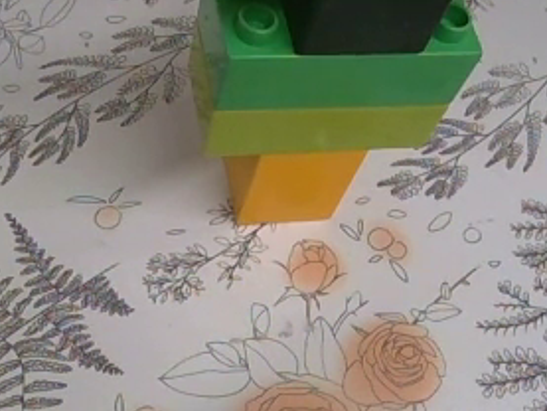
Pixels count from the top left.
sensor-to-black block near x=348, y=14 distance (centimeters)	17
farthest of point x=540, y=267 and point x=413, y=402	point x=540, y=267
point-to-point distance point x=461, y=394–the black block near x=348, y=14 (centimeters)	12
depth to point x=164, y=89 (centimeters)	27
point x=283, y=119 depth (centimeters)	20
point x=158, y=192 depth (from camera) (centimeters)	25
